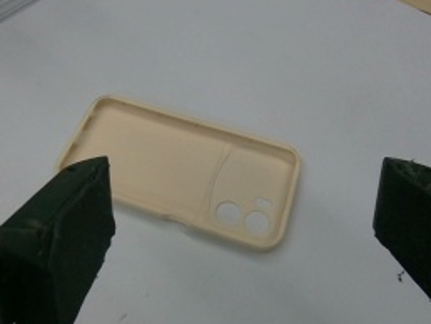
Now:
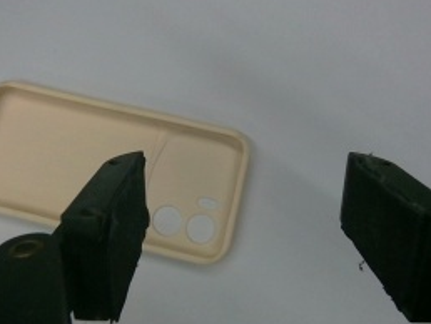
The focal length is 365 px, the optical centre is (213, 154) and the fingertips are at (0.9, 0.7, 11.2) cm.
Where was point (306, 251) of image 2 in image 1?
[350, 251]
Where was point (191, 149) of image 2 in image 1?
[251, 159]
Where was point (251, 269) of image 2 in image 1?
[301, 261]
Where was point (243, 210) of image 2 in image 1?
[294, 211]
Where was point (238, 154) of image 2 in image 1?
[290, 166]
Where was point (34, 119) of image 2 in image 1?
[125, 125]
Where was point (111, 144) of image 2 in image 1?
[184, 150]
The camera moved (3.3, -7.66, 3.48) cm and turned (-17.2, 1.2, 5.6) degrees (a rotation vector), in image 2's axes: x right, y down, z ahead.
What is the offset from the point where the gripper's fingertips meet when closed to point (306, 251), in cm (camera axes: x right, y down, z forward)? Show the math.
Same point in image 1: (350, 251)
Lens distortion: small
Without the rotation = (350, 251) rotated by (17.2, -1.2, -5.6) degrees = (341, 126)
Shift in y = 126 − 251 = -125 px
Pixels from centre = 126 − 154 = -28 px
Depth = (focal length × move down − pixels from centre × move ahead) / shift = (365 × (-7.66) − (-28) × 3.48) / (-125) = (-2795.9 − (-97.44)) / (-125) = -2698.46 / (-125) = 21.6 cm
Right of the camera = (x − centre x) × depth / focal length = (306 − 213) × 21.6 / 365 = 5.5 cm
Down from the camera = (y − centre y) × depth / focal length = (251 − 154) × 21.6 / 365 = 5.7 cm
From the fingertips = (right, down, depth) − fingertips = (5.5, 5.7, 21.6) − (0.9, 0.7, 11.2) = (4.6, 5.0, 10.4) cm
Between the fingers? no
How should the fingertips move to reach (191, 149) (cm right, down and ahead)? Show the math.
Same point in image 1: (251, 159)
Lens distortion: small
Without the rotation = (251, 159) rotated by (17.2, -1.2, -5.6) degrees = (240, 43)
Shift in y = 43 − 149 = -106 px
Pixels from centre = 43 − 154 = -111 px
Depth = (focal length × move down − pixels from centre × move ahead) / shift = (365 × (-7.66) − (-111) × 3.48) / (-106) = (-2795.9 − (-386.28)) / (-106) = -2409.62 / (-106) = 22.7 cm
Right of the camera = (x − centre x) × depth / focal length = (191 − 213) × 22.7 / 365 = -1.4 cm
Down from the camera = (y − centre y) × depth / focal length = (149 − 154) × 22.7 / 365 = -0.3 cm
From the fingertips = (right, down, depth) − fingertips = (-1.4, -0.3, 22.7) − (0.9, 0.7, 11.2) = (-2.3, -1.0, 11.5) cm
Between the fingers? no
